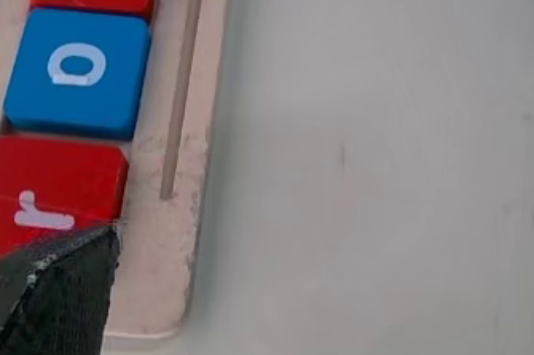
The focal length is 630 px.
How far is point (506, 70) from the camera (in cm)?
17.0
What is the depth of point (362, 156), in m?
0.16
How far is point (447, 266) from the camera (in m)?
0.15
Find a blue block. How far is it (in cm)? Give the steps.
Pixel: (80, 62)
Opposite edges: (14, 66), (142, 80)
Size in pixels = sqrt((142 - 14)^2 + (80 - 66)^2) = 129 px
Actual size ≈ 3.2 cm
Depth = focal length * actual size / size in pixels = 630 * 3.2 / 129 = 15.6 cm
